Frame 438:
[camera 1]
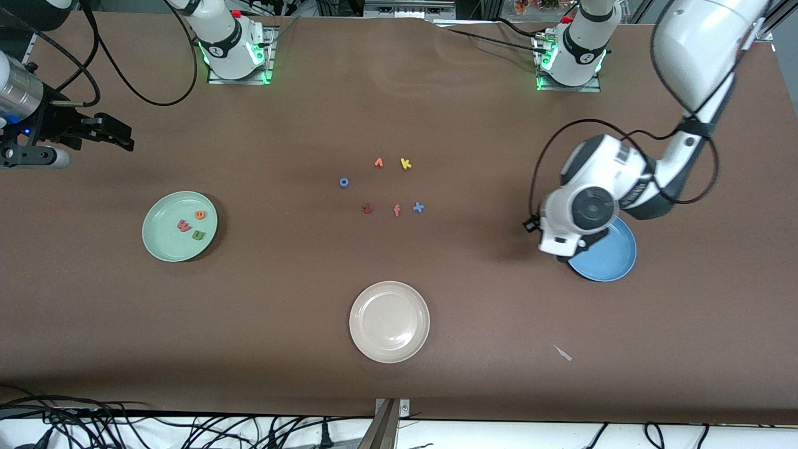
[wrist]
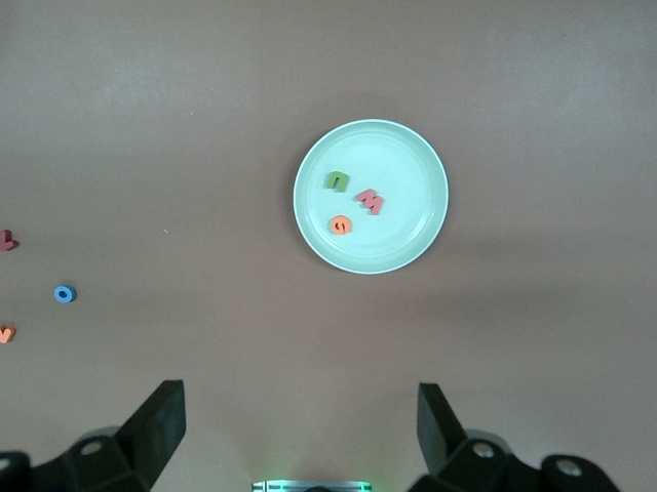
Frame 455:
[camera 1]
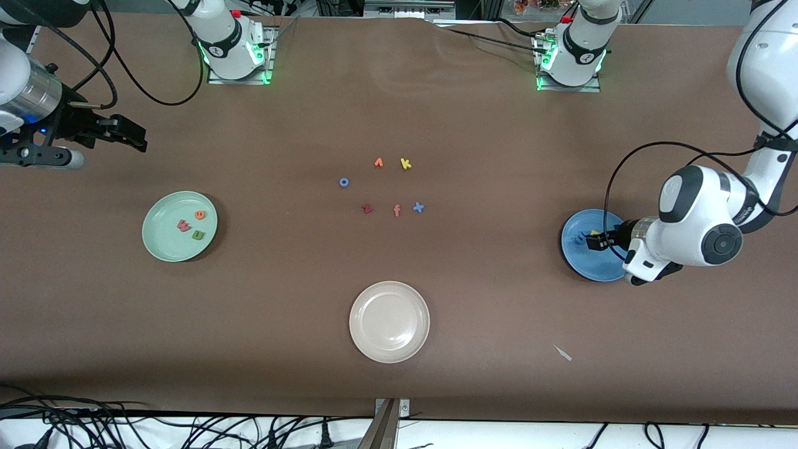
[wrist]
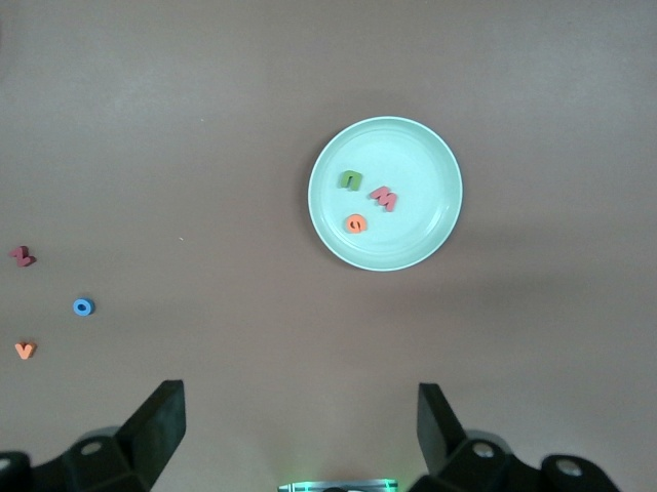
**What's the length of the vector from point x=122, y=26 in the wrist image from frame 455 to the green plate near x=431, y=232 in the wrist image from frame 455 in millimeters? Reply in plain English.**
462 millimetres

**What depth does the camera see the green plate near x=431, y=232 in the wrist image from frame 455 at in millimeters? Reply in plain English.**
The depth is 533 millimetres.

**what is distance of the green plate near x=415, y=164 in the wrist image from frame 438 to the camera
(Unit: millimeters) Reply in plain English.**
That's 512 millimetres.

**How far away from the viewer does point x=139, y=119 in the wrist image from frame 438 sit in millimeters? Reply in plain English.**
Close to 503 millimetres.

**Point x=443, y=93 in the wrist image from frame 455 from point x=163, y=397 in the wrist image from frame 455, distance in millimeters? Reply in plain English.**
~488 millimetres

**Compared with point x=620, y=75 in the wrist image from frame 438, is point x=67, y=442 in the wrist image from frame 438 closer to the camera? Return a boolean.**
false

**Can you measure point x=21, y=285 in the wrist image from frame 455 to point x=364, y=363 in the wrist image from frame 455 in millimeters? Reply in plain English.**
roughly 502 millimetres

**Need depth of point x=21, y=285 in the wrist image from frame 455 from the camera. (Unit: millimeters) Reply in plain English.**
That's 551 millimetres.

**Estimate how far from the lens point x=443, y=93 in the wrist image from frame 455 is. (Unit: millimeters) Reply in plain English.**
Roughly 503 millimetres from the viewpoint.

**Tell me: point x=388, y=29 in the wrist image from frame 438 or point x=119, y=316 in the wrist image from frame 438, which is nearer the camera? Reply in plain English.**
Point x=388, y=29 in the wrist image from frame 438 is closer.

